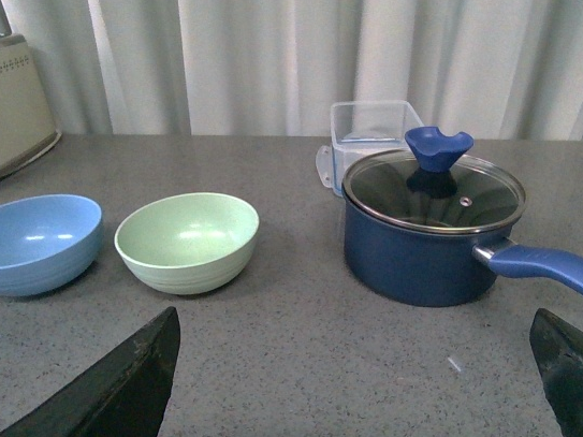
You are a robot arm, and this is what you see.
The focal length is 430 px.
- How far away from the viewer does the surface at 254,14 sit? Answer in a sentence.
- The depth of the surface at 254,14 is 70.8 cm.
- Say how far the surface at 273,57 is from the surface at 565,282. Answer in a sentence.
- From the surface at 273,57 to the surface at 565,282 it is 60.0 cm.
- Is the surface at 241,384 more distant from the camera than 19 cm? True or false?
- true
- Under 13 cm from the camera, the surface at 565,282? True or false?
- false
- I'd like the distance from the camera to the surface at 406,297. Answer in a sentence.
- Measured from the camera, the surface at 406,297 is 38.6 cm away.
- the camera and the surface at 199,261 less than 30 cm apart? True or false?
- false
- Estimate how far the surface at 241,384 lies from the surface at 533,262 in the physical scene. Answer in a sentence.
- In the real scene, the surface at 533,262 and the surface at 241,384 are separated by 23.3 cm, point to point.
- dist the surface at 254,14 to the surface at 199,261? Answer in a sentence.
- Between the surface at 254,14 and the surface at 199,261, the distance is 45.9 cm.
